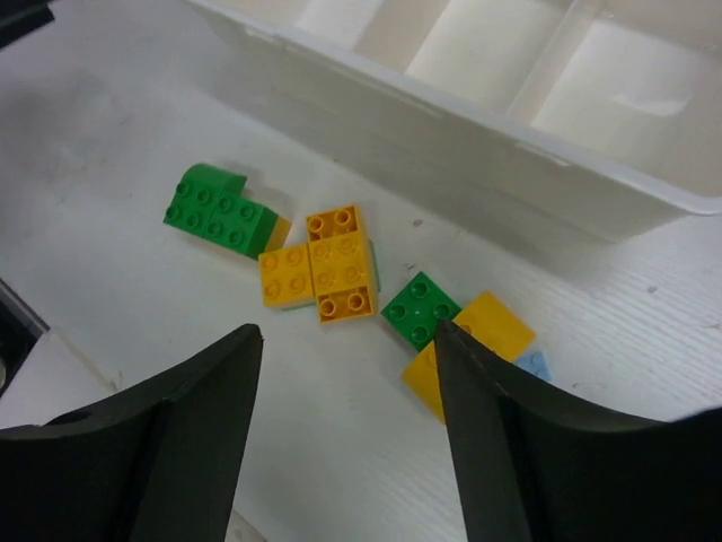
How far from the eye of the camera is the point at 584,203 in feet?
0.656

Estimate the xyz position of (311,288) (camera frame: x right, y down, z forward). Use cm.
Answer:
(-2.8, 0.8, 24.7)

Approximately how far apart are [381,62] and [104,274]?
0.245 metres

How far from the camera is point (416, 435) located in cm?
24.6

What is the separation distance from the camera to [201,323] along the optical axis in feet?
0.968

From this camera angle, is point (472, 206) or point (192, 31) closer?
point (472, 206)

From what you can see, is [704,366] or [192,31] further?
[192,31]

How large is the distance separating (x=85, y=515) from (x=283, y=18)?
32.4cm

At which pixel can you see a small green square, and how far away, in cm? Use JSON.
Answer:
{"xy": [420, 309], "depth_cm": 22.8}

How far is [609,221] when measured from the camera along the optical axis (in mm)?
206

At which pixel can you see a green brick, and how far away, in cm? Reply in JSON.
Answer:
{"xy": [219, 211], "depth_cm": 26.2}

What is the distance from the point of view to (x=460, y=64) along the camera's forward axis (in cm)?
27.2

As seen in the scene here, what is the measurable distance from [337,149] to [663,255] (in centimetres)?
19.7

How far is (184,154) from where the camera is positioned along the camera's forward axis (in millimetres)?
324

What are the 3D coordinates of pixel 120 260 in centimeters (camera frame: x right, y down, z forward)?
(-17.7, -1.0, 32.2)

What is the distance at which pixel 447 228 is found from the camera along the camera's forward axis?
0.859 ft

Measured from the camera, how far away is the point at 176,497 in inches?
3.30

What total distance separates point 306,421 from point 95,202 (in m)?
0.235

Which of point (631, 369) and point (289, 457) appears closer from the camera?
point (631, 369)
